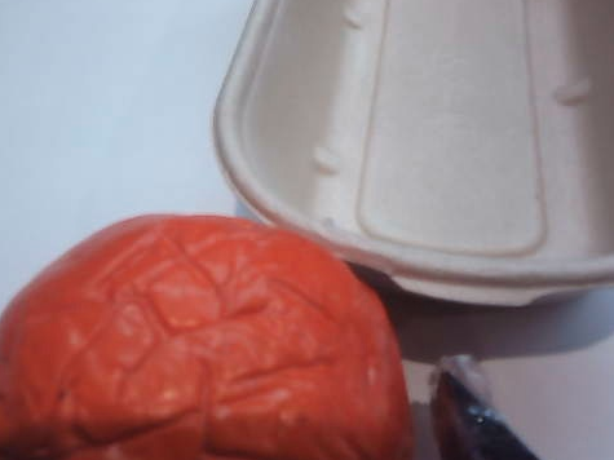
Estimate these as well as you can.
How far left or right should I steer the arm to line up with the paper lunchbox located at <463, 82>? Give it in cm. Right by 7.3 centimetres
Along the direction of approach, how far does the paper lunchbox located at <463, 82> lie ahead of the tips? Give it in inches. 4.7 inches
